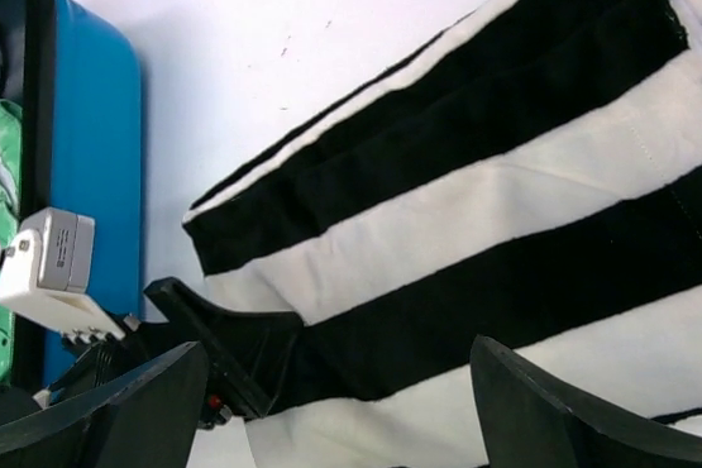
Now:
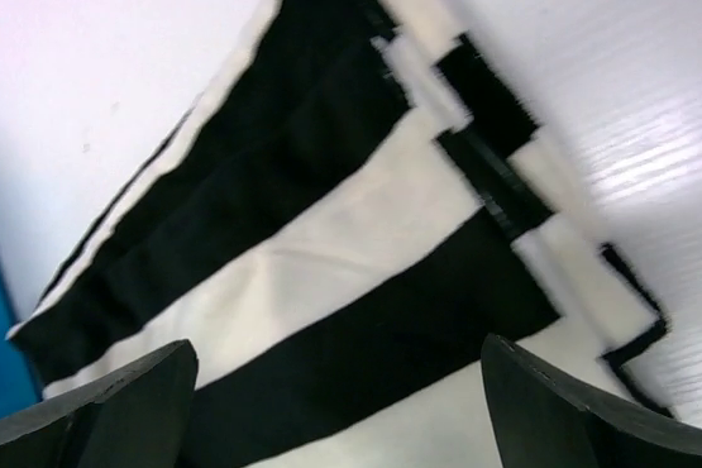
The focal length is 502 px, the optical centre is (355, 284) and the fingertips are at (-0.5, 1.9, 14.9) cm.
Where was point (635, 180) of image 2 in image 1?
out of view
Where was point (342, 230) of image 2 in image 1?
[579, 155]
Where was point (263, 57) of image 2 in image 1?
[528, 0]
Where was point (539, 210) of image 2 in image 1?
out of view
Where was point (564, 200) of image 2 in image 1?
out of view
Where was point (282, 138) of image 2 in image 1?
[531, 71]
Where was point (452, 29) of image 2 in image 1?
out of view
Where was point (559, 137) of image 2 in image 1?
out of view
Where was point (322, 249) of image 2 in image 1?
[555, 169]
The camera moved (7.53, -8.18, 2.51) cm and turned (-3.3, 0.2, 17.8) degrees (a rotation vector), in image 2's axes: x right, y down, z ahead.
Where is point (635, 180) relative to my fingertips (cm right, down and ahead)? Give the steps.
In image 1: out of view, so can't triangulate
Depth by eye ≈ 21.1 cm
Right of the camera = (x - centre x) · depth / focal length = (635 - 355) · 21.1 / 502 = 11.8 cm
Down from the camera = (y - centre y) · depth / focal length = (180 - 284) · 21.1 / 502 = -4.4 cm
From the fingertips = (right, down, depth) - fingertips = (11.8, -4.4, 21.1) - (-0.5, 1.9, 14.9) = (12.3, -6.3, 6.2) cm
Between the fingers? no
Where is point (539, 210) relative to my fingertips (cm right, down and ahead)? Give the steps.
In image 1: out of view, so can't triangulate
Depth by eye ≈ 21.5 cm
Right of the camera = (x - centre x) · depth / focal length = (539 - 355) · 21.5 / 502 = 7.9 cm
Down from the camera = (y - centre y) · depth / focal length = (210 - 284) · 21.5 / 502 = -3.2 cm
From the fingertips = (right, down, depth) - fingertips = (7.9, -3.2, 21.5) - (-0.5, 1.9, 14.9) = (8.4, -5.1, 6.6) cm
Between the fingers? no
